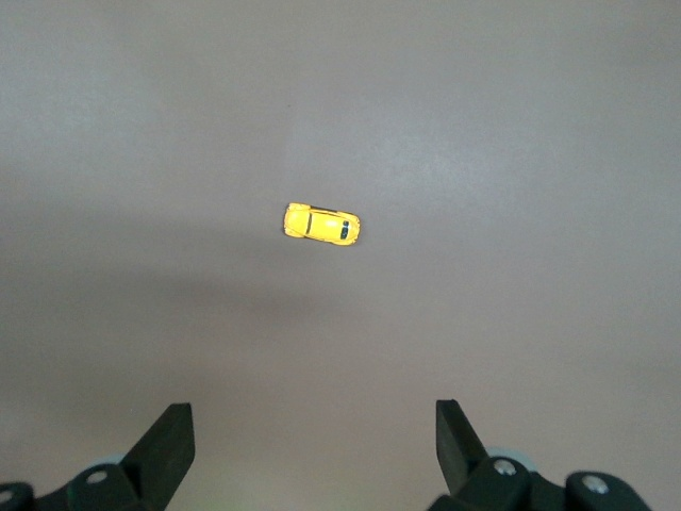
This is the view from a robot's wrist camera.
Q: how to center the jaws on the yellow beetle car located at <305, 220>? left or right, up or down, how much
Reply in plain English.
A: Move the gripper 0.037 metres to the left and 0.062 metres up.
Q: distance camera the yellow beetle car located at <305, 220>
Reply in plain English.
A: Somewhere near 0.575 metres.
